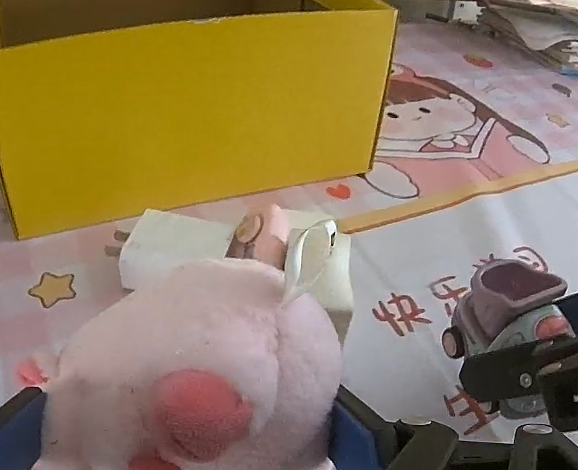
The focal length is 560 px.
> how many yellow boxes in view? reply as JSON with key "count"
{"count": 1}
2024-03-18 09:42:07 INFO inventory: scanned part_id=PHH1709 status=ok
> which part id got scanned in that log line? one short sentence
The scanned part ID is PHH1709.
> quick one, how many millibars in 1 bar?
1000 millibars
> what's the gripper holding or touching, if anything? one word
Plush
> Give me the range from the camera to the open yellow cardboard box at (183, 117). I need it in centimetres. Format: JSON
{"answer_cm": 29.4}
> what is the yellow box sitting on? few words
A printed pink and white tablecloth
